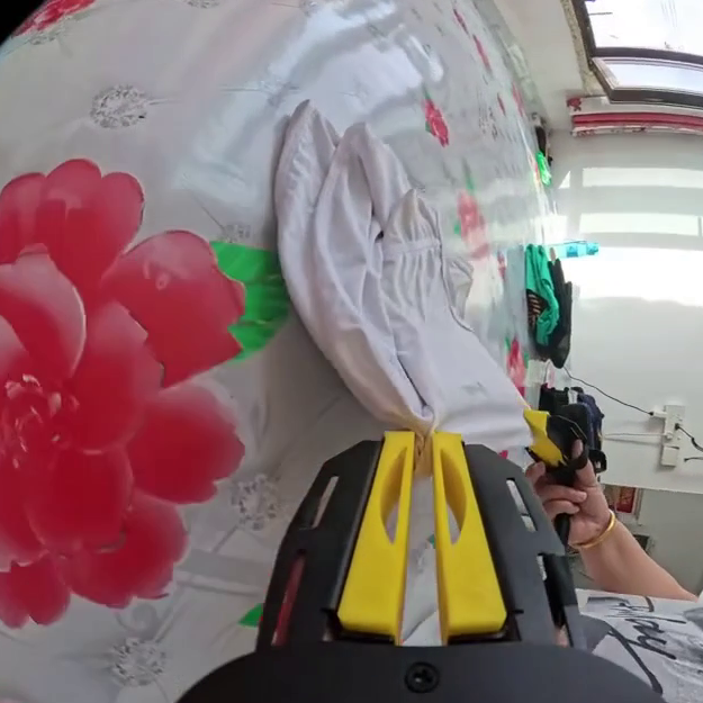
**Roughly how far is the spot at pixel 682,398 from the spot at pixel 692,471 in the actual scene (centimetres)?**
36.3 centimetres.

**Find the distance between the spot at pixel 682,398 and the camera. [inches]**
35.5 inches.

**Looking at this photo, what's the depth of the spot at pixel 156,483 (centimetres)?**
12.2 centimetres.

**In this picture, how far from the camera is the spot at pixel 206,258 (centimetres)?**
15.4 centimetres.

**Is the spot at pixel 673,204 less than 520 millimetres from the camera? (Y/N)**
N.

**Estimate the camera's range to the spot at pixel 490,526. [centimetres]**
6.7 centimetres.

